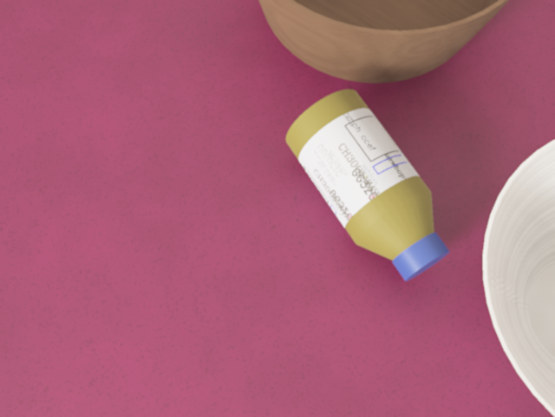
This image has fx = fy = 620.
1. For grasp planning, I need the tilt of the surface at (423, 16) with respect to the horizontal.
0 deg.
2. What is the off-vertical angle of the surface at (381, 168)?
85 deg.
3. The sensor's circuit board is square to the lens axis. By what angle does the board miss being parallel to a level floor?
20 deg.
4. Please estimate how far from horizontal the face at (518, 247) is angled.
57 deg.
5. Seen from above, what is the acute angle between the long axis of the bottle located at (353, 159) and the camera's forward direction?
32 deg.
